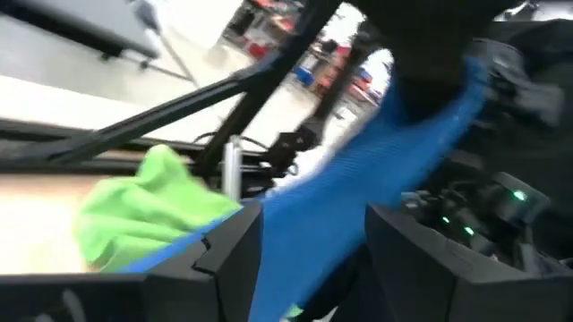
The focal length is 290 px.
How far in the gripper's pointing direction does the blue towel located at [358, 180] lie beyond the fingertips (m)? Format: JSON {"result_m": 0.048}
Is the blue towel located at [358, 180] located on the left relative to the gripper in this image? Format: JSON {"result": false}
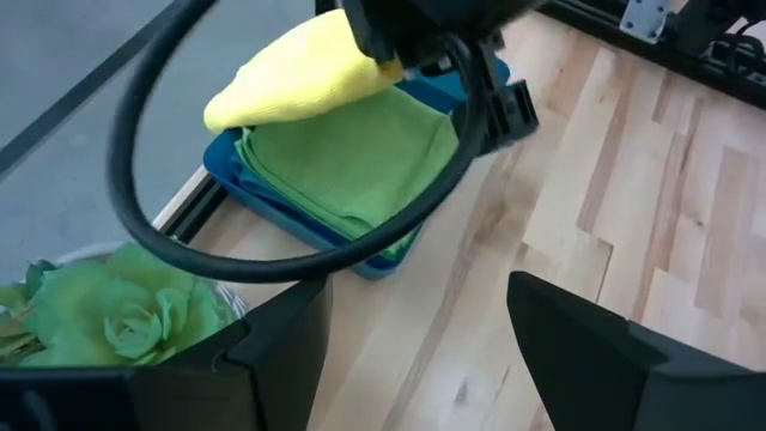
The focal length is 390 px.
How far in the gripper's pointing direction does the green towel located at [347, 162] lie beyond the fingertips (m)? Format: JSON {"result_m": 0.248}
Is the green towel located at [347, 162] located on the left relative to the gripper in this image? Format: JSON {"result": true}
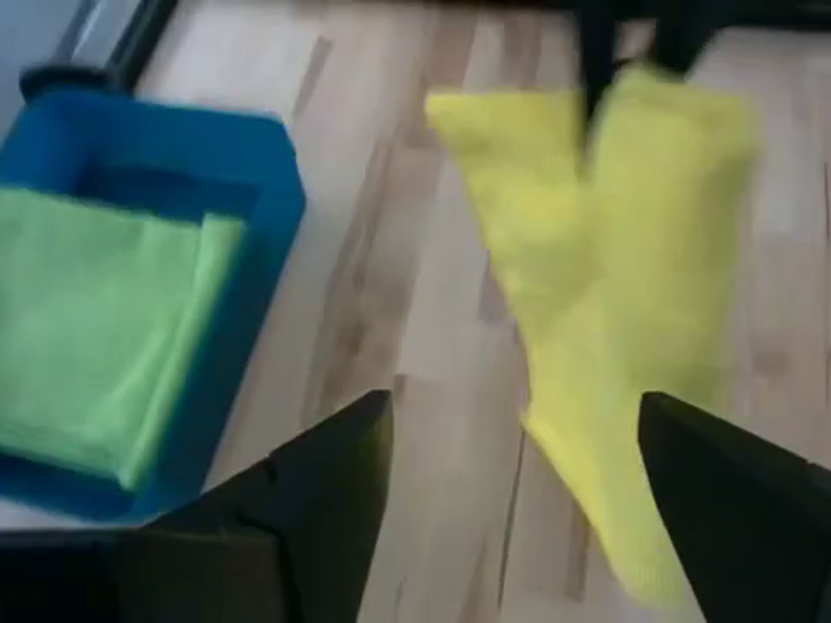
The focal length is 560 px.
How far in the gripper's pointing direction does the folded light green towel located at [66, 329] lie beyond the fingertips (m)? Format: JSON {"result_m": 0.211}
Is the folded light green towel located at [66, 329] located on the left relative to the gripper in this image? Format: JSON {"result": true}
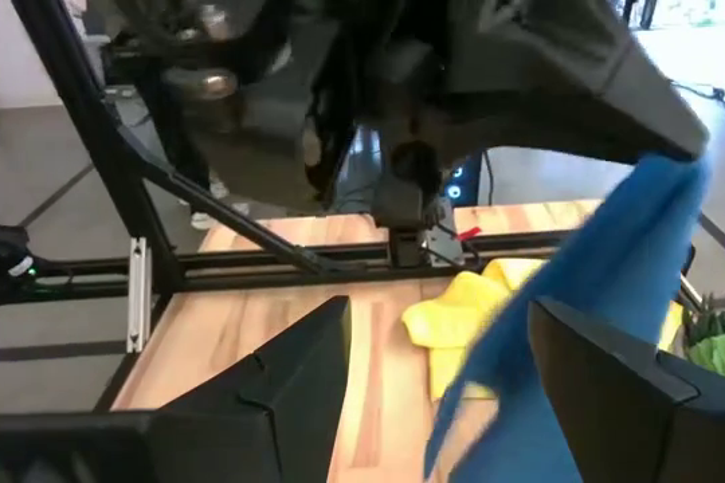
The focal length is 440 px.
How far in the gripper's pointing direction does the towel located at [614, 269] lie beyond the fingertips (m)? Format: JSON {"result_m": 0.022}
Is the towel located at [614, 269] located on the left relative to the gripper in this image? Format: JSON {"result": false}
